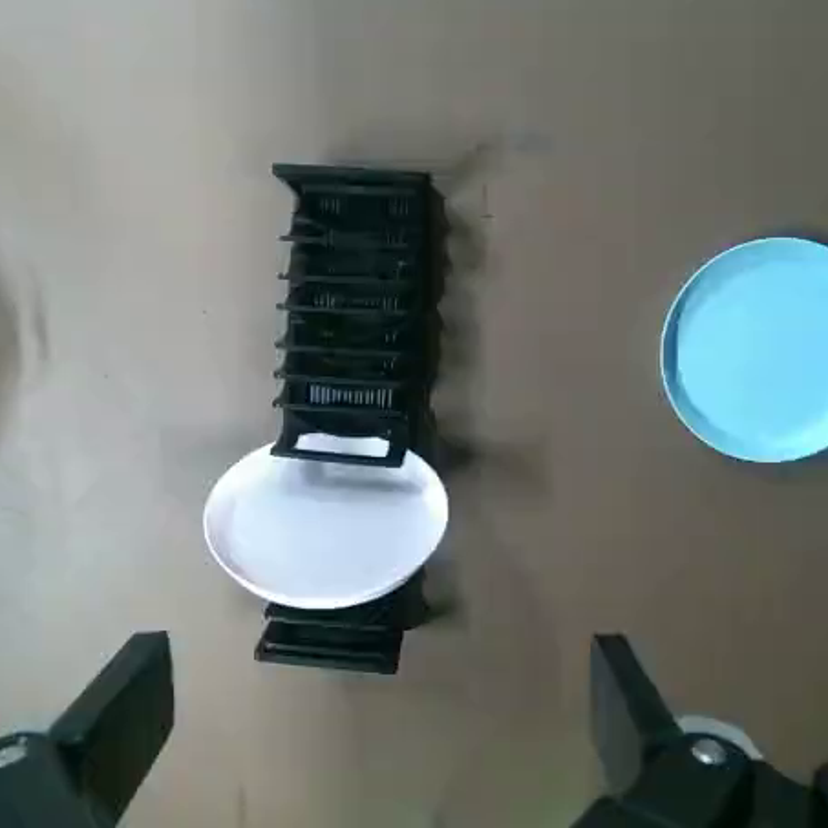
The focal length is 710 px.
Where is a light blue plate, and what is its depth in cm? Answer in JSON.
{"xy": [777, 335], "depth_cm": 58.6}
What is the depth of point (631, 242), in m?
0.59
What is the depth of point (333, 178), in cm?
54.1
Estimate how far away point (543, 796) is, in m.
0.66
